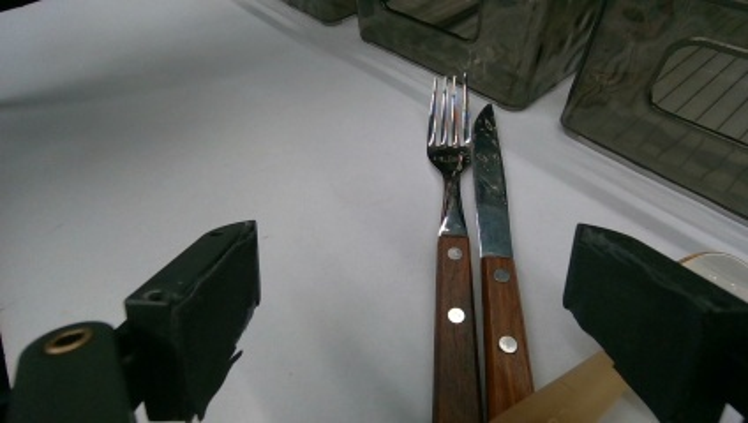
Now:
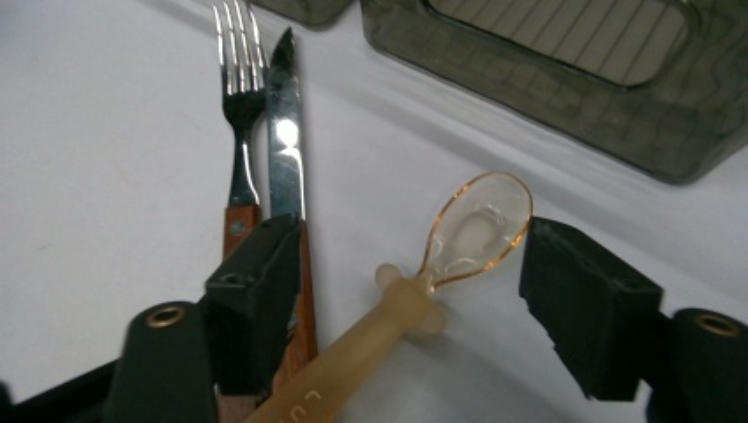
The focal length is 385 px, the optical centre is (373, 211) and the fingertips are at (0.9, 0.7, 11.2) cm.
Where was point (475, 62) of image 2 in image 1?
[673, 155]
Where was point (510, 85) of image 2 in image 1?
[711, 179]
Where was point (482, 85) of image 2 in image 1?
[680, 177]
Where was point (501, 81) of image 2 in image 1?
[701, 175]
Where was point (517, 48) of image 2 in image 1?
[744, 146]
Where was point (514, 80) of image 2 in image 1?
[715, 175]
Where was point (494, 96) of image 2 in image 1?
[694, 188]
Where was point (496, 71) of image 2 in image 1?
[698, 165]
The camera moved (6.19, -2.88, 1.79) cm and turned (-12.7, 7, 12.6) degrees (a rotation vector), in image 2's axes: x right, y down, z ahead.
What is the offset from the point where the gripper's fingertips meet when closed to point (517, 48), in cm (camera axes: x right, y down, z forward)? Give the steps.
Same point in image 1: (744, 146)
Lens distortion: small
Corrected for the turn = (744, 146) rotated by (12.7, -7, -12.6) degrees = (658, -10)
Shift in x = 658 - 517 = 141 px
Pixels from centre = 658 - 373 = 285 px
Depth = (focal length · move right - pixels from centre · move ahead) / shift = (385 · 6.19 - 285 · 1.79) / 141 = (2383.15 - 510.15) / 141 = 1873 / 141 = 13.3 cm
Right of the camera = (x - centre x) · depth / focal length = (517 - 373) · 13.3 / 385 = 5.0 cm
Down from the camera = (y - centre y) · depth / focal length = (48 - 211) · 13.3 / 385 = -5.6 cm
Offset = (right, down, depth) - fingertips = (5.0, -5.6, 13.3) - (0.9, 0.7, 11.2) = (4.1, -6.3, 2.1) cm
Between the fingers? no
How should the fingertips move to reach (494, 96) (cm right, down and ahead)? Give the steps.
Same point in image 1: (694, 188)
Lens distortion: small
Corrected for the turn = (694, 188) rotated by (12.7, -7, -12.6) degrees = (616, 43)
Shift in x = 616 - 494 = 122 px
Pixels from centre = 616 - 373 = 243 px
Depth = (focal length · move right - pixels from centre · move ahead) / shift = (385 · 6.19 - 243 · 1.79) / 122 = (2383.15 - 434.97) / 122 = 1948.18 / 122 = 16.0 cm
Right of the camera = (x - centre x) · depth / focal length = (494 - 373) · 16.0 / 385 = 5.0 cm
Down from the camera = (y - centre y) · depth / focal length = (96 - 211) · 16.0 / 385 = -4.8 cm
Offset = (right, down, depth) - fingertips = (5.0, -4.8, 16.0) - (0.9, 0.7, 11.2) = (4.1, -5.5, 4.8) cm
Between the fingers? no
